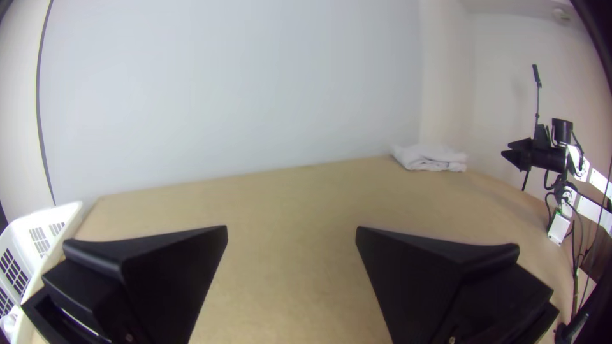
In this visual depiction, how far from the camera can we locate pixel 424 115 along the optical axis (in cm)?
109.6

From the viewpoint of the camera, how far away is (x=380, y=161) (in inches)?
26.14

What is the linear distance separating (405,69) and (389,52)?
0.149 metres

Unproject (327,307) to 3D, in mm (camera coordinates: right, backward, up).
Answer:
(38, -196, -135)

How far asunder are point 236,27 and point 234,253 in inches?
26.93

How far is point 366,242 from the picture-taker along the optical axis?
0.096m

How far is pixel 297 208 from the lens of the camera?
1.287 feet

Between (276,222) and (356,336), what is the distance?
0.719 ft

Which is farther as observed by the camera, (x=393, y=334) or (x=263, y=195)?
(x=263, y=195)

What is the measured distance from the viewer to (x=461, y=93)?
854 mm

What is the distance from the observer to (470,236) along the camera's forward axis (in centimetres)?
28.2

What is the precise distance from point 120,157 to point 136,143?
76 millimetres

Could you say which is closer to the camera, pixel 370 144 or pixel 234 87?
pixel 234 87

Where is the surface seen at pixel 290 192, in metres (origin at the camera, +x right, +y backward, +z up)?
(0.000, -0.452, -0.034)

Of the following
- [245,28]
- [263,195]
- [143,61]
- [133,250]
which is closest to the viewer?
[133,250]

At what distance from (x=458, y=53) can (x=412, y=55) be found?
0.286 metres

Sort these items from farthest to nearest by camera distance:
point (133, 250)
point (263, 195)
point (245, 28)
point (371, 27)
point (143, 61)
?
point (371, 27), point (245, 28), point (143, 61), point (263, 195), point (133, 250)

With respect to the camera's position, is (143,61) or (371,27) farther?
(371,27)

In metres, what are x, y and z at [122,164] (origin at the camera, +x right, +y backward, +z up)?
(-0.567, -0.582, 0.039)

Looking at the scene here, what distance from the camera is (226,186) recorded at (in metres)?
0.478

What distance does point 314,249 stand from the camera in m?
0.287

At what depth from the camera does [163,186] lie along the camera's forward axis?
1.522 feet

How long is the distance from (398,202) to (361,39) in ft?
2.476
